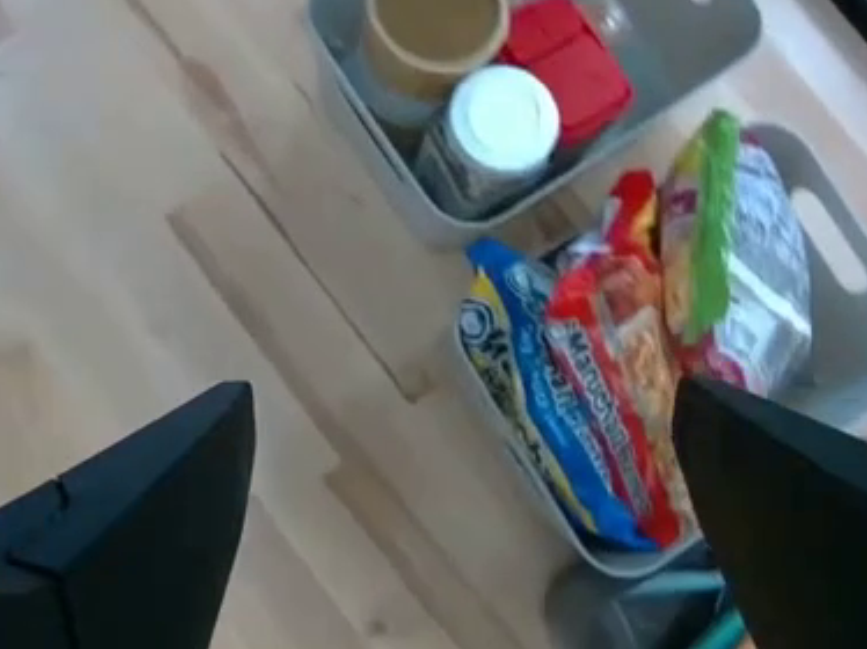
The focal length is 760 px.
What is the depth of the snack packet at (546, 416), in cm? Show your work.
Real size ≈ 12.5 cm
Edges: (479, 239), (591, 534)
Size in the image = sqrt((591 - 479)^2 + (534 - 239)^2) = 316 px
Depth = focal length * real size / size in the image = 760 * 12.5 / 316 = 30.1 cm
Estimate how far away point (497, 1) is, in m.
0.304
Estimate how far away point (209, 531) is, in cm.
8.7
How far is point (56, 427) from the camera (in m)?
0.363
